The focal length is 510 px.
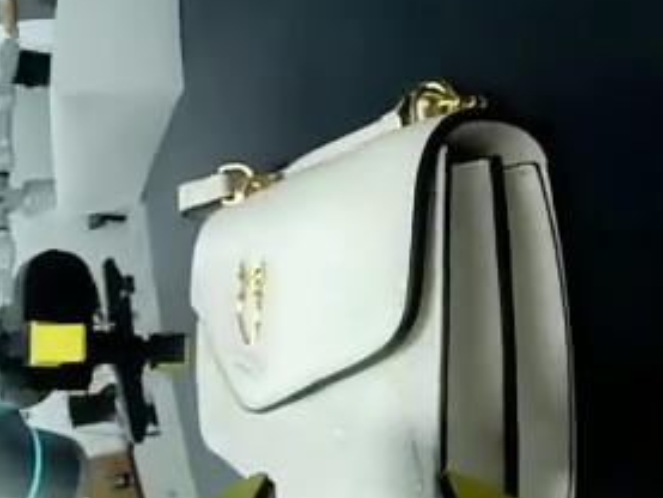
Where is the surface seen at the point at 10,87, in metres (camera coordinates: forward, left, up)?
(1.920, 1.476, 0.770)

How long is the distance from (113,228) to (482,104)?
296.1cm

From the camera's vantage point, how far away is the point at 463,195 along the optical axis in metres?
0.132

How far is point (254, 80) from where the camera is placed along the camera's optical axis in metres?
0.328

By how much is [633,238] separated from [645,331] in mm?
24

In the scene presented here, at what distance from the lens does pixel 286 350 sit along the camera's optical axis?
0.164 m

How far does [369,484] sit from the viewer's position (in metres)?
0.132

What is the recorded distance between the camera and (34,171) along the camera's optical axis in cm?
269.0

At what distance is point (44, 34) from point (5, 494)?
11.002 ft

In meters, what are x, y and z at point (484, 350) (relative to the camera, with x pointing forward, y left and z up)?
(0.125, -0.040, -0.026)

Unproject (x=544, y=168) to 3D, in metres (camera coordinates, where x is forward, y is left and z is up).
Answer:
(0.135, -0.061, 0.024)

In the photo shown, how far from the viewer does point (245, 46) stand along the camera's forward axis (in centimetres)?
34.1

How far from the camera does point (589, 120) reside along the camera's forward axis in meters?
0.123

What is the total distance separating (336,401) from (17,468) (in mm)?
489

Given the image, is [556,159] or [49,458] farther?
[49,458]

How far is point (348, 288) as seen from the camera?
13.8 cm

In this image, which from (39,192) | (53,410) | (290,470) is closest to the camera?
(290,470)

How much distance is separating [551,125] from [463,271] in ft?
0.170

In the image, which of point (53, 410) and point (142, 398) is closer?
point (142, 398)

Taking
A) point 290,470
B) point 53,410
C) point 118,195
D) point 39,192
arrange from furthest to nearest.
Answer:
point 53,410 → point 39,192 → point 118,195 → point 290,470

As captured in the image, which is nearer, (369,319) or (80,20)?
(369,319)

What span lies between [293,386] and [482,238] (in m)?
0.076

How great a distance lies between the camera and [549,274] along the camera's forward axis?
0.133 m
